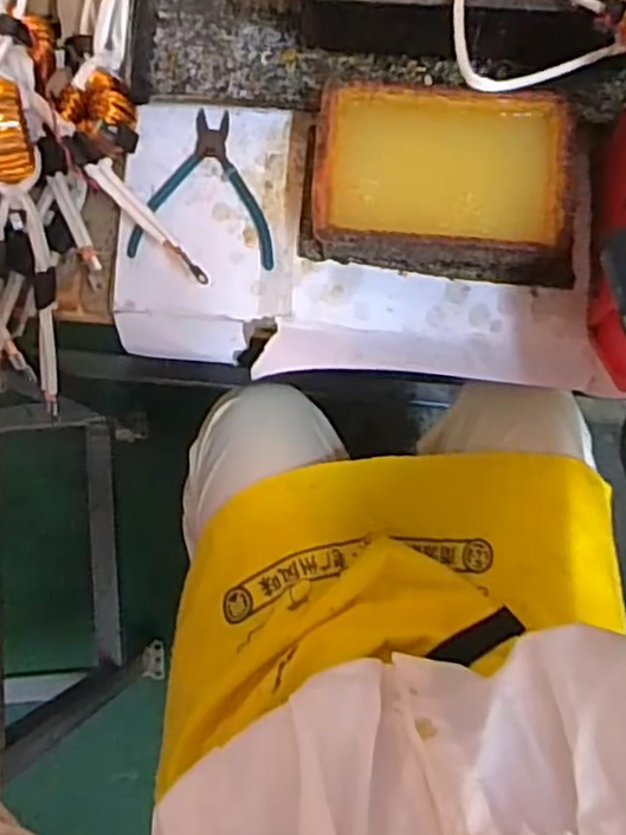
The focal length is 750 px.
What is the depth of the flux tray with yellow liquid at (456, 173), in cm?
61.8
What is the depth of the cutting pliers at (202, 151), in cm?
65.0
